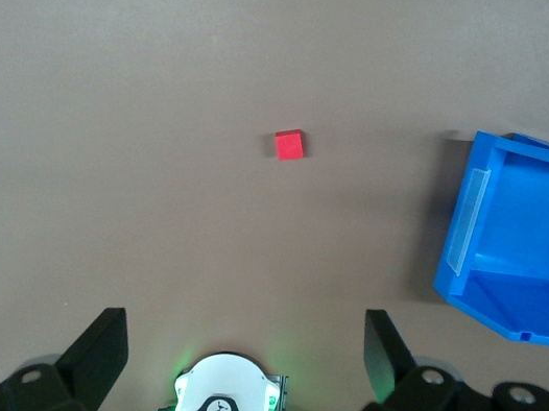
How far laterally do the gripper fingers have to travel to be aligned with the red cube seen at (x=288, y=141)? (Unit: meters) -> 0.032 to the right
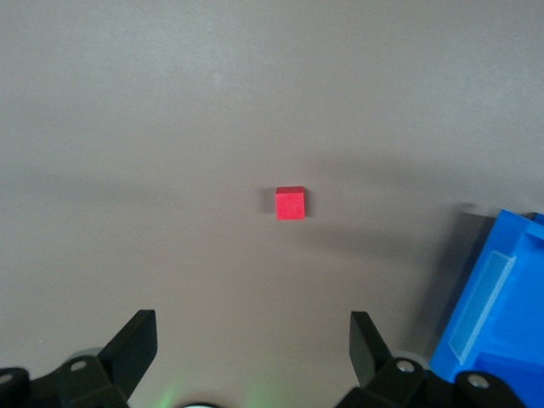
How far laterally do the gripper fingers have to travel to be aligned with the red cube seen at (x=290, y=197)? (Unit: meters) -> 0.029 to the right
